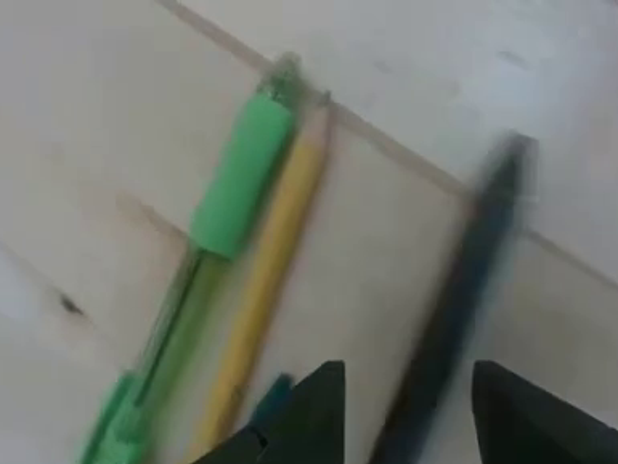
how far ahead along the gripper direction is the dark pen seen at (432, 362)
0.6 centimetres
